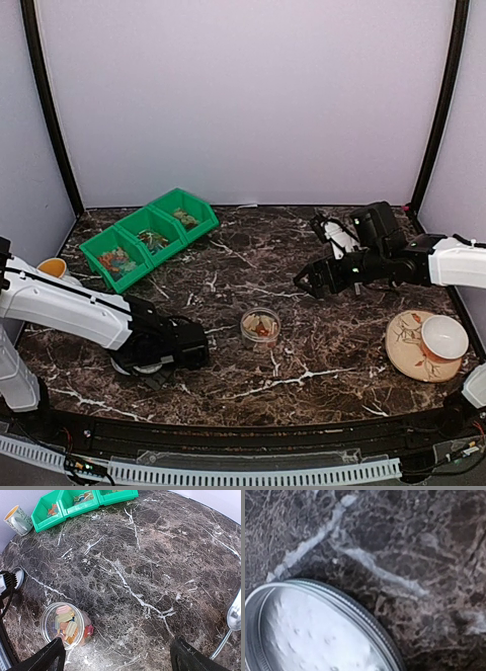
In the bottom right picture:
Looking at point column 410, row 628 and point column 270, row 518, the one further back is point column 270, row 518.
Looking at point column 428, row 543 and the metal lid at column 315, row 664, the one further back is the metal lid at column 315, row 664.
Looking at point column 452, row 502 and point column 272, row 611, the one further back is point column 272, row 611.
Looking at point column 472, row 657 and point column 282, row 498, the one further back is point column 282, row 498.
The actual distance between point column 452, row 502 and the metal lid at column 315, row 664 is close to 9.2 cm.
The Euclidean distance from point column 472, row 657 to point column 282, row 498 measures 9.4 cm.
The distance from point column 428, row 543 to point column 270, row 518 is 7.2 cm.
